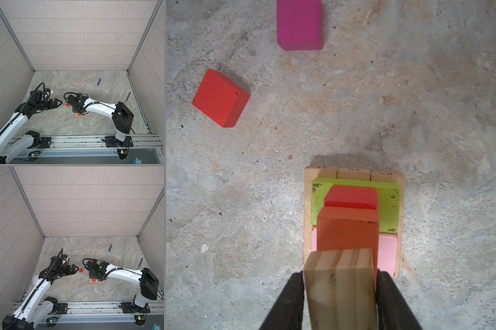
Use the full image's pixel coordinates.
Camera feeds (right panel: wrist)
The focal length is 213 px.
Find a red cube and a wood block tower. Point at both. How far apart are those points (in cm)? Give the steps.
Red cube: at (220, 99), depth ≈ 16.2 cm
Wood block tower: at (389, 209), depth ≈ 14.2 cm
Gap across the image ≈ 14.3 cm
Depth gap = 16.2 − 14.2 = 2.0 cm
Total distance = √(gap across the image² + depth gap²) = √(14.3² + 2.0²) = 14.4 cm
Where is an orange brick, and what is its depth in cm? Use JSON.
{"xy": [348, 227], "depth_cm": 10.0}
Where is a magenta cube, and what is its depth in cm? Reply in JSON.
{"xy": [299, 21], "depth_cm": 14.7}
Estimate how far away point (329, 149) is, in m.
0.172
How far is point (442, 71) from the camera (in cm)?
15.4
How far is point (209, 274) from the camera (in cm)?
20.2
